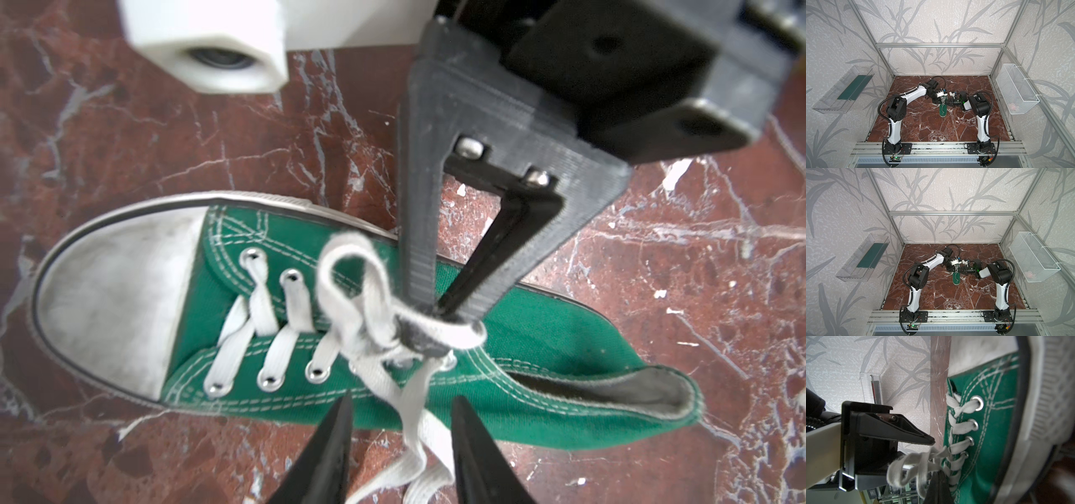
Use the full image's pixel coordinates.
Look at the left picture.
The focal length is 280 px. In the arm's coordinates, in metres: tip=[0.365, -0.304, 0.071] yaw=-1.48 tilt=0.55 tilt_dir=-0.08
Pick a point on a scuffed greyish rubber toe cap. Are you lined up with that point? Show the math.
Scuffed greyish rubber toe cap: at (118, 296)
Where the gripper would land: (395, 397)
Gap right in the picture ≈ -0.099 m
Gap up in the picture ≈ 0.037 m
Picture right, in the arm's axes = (cos(yaw), sin(yaw)) = (cos(-1.48), sin(-1.48)) = (0.091, -0.996)
Picture up, in the arm's axes = (-sin(yaw), cos(yaw)) = (0.996, 0.091)
Move = gap right × picture right + gap up × picture up = -0.099 × (0.091, -0.996) + 0.037 × (0.996, 0.091) = (0.028, 0.102) m
Target = tip + move = (0.365, -0.304) + (0.028, 0.102) = (0.393, -0.202) m
Distance to move = √(0.028² + 0.102²) = 0.106 m
Lined up (within 0.02 m)? 0.106 ≥ 0.02, so no
